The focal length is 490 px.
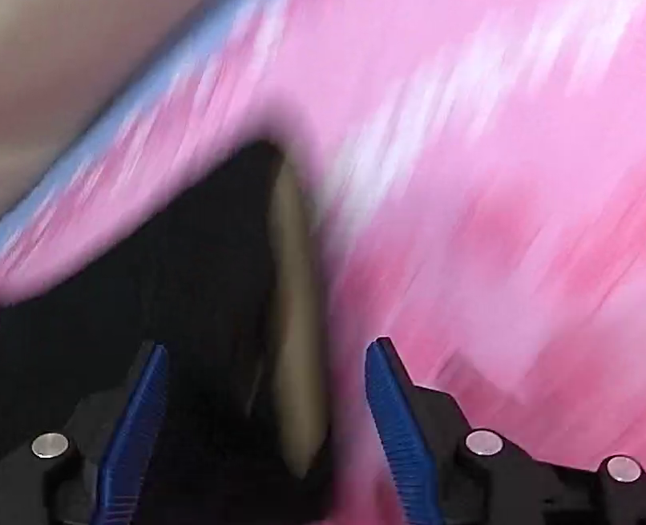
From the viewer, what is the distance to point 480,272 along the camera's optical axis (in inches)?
7.31

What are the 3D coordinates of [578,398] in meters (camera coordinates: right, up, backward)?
(0.081, -0.043, -0.138)

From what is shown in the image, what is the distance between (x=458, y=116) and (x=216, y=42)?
1.215ft

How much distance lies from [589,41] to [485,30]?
70 mm

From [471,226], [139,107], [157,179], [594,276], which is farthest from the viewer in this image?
[139,107]

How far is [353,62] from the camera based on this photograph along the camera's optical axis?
1.056ft

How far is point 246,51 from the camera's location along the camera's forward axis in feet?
1.44

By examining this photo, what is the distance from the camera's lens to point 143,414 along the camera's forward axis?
0.316 ft

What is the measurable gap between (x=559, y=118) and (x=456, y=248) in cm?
7.7

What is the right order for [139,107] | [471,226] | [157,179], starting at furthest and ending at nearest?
[139,107], [157,179], [471,226]

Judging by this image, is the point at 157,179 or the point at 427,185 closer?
the point at 427,185

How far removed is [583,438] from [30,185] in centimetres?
81.8

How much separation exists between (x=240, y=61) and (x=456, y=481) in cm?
43.7

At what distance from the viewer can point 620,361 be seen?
134mm

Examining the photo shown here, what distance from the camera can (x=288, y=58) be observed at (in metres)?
0.38

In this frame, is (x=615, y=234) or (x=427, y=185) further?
(x=427, y=185)

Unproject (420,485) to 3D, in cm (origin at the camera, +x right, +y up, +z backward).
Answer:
(1.8, -3.9, -8.0)

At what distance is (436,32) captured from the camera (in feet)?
0.93

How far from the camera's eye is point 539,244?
176mm

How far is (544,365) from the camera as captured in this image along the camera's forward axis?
0.15m

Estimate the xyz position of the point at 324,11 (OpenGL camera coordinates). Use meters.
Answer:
(0.005, 0.211, -0.384)

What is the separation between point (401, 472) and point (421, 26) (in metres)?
0.29

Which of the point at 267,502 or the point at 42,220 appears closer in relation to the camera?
the point at 267,502
